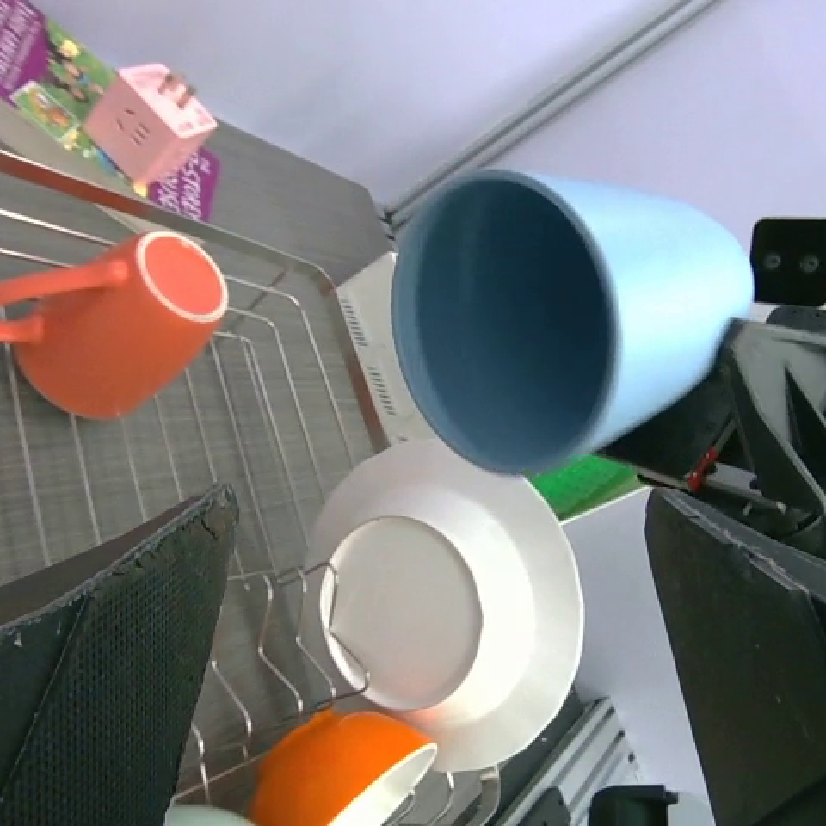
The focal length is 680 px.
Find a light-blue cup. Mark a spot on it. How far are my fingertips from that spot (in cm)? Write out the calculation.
Where the fingertips would meet: pixel (447, 499), depth ~ 14.9 cm
Light-blue cup: pixel (561, 308), depth ~ 21.6 cm
Forward = object depth - fingertip depth = 21.6 - 14.9 = 6.7 cm
Right of the fingertips ~ 3.5 cm
Down from the fingertips ~ -5.3 cm
Total distance = sqrt(forward**2 + right**2 + down**2) = sqrt(6.7**2 + 3.5**2 + (-5.3)**2) = 9.2 cm
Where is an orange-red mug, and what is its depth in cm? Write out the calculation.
Location: (119, 322)
Opposite edges: (18, 363), (226, 292)
Apparent span = sqrt((226 - 18)**2 + (363 - 292)**2) = 220 px
True span ~ 12.3 cm
Depth = focal length * true span / apparent span = 680 * 12.3 / 220 = 38.0 cm
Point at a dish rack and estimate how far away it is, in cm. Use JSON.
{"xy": [19, 486], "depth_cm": 37.5}
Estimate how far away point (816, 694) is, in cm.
8.2
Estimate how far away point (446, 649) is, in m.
0.398
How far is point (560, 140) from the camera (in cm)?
88.7
